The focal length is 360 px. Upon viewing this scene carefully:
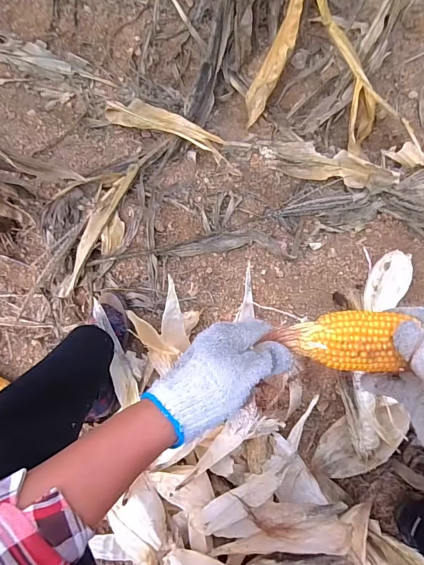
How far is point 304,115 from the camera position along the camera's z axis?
859 millimetres

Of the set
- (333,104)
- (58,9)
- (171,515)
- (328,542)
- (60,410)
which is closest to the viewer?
(60,410)

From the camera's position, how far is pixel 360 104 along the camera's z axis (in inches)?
31.63

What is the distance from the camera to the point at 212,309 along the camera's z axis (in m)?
0.71

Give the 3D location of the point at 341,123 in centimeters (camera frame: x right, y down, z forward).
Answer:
(30.7, -37.7, 84.0)

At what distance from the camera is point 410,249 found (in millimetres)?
741

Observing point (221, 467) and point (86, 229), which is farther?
point (86, 229)

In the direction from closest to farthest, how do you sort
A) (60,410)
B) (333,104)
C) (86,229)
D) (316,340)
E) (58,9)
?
(316,340)
(60,410)
(86,229)
(333,104)
(58,9)

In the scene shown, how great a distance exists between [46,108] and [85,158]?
0.20m

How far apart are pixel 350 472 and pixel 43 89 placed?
112.7 centimetres

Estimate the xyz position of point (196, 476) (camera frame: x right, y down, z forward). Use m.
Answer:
(-0.026, 0.326, 0.596)

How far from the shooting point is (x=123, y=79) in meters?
0.93

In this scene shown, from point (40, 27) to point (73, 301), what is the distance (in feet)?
2.53

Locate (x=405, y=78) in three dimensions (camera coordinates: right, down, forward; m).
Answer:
(0.441, -0.465, 0.810)

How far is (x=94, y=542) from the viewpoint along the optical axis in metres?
0.58

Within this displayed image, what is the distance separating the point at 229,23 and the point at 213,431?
0.84 metres

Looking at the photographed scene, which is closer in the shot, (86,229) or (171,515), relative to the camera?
(171,515)

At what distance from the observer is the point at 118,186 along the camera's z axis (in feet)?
2.50

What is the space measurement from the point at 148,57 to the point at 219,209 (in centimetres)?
45.4

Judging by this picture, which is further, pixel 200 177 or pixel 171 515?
pixel 200 177

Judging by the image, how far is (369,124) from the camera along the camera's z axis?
0.81m

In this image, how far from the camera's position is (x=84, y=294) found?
0.73 meters

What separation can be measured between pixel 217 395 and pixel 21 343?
0.62 m
